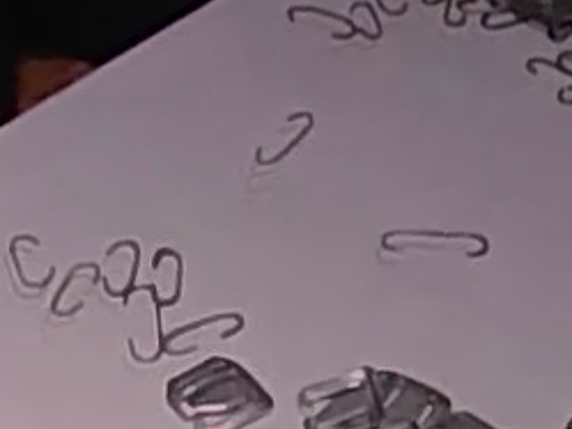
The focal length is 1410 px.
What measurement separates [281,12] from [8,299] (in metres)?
0.24

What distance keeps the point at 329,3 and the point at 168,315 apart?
0.24 m

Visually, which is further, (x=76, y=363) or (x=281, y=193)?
(x=281, y=193)

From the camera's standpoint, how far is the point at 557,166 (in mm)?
632

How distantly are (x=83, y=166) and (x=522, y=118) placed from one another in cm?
20.5

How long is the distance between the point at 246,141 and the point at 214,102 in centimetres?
3.9

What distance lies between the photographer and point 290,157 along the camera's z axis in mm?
656

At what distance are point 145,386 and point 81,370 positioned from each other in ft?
0.09

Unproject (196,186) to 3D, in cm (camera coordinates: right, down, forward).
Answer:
(-3.9, -1.2, 63.7)

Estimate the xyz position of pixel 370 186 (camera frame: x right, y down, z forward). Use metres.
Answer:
(0.038, -0.012, 0.637)

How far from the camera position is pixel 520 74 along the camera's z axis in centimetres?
70.1

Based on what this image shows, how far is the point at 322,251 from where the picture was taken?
603 mm

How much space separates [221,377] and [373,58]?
0.24m

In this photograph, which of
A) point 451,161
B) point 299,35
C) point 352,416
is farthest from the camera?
point 299,35

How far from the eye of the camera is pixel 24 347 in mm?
568

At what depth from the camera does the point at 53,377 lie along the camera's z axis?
557mm

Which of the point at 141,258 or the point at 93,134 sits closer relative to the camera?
the point at 141,258

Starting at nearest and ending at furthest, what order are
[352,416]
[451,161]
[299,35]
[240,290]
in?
1. [352,416]
2. [240,290]
3. [451,161]
4. [299,35]

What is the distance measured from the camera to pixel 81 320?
57.7 cm

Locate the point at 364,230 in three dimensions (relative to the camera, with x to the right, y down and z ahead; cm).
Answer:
(3.4, 0.7, 61.4)

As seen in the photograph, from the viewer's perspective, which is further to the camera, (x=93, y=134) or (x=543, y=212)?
(x=93, y=134)

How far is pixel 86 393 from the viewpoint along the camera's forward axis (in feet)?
1.80

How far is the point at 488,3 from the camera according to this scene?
2.450ft
